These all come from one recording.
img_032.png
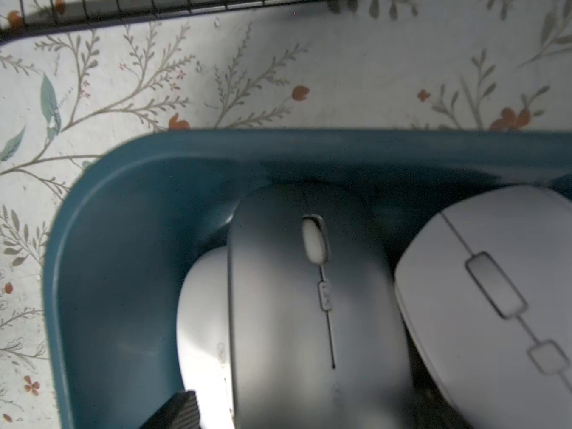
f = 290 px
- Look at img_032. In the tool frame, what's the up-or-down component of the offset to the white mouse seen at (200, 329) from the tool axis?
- 10 mm up
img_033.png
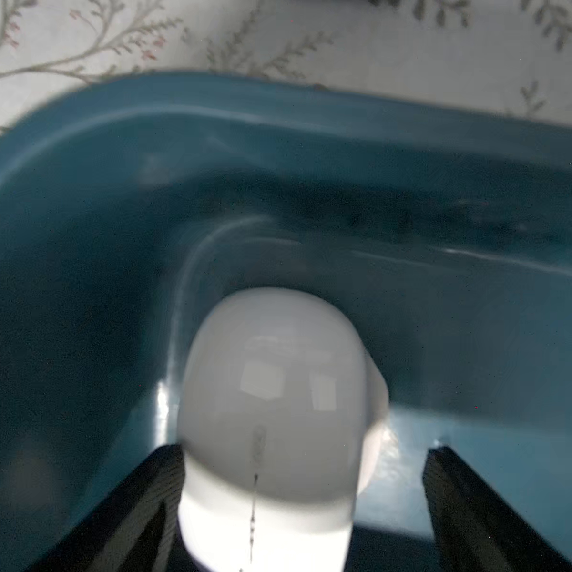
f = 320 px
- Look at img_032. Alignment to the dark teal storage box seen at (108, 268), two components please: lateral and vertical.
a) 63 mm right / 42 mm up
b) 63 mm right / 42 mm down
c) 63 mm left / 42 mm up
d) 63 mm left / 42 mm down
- c
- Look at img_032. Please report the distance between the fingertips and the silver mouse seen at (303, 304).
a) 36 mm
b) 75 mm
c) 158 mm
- a
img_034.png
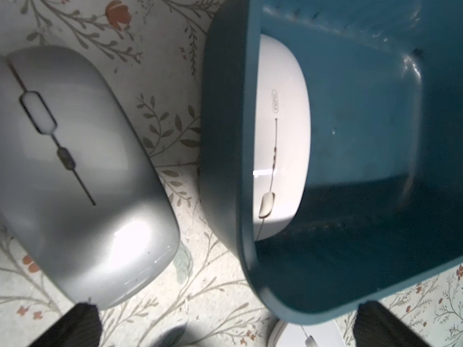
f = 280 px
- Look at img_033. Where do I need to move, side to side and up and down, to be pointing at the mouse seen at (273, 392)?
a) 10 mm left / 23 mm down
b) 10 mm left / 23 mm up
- b
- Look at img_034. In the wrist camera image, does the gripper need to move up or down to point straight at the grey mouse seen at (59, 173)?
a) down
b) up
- b
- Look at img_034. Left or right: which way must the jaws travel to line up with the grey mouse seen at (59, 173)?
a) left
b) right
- a
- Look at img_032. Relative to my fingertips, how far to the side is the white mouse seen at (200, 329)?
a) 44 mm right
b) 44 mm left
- b
